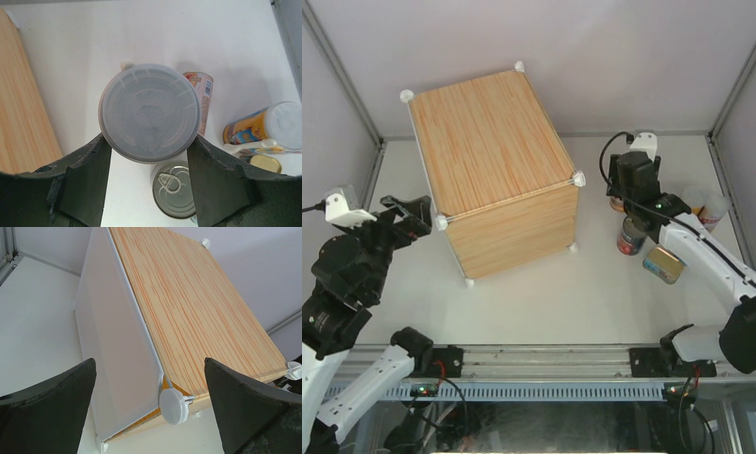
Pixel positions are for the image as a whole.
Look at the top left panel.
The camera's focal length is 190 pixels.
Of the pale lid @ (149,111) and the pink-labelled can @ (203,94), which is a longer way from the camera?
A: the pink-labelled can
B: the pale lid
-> A
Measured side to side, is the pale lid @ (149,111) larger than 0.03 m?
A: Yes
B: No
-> A
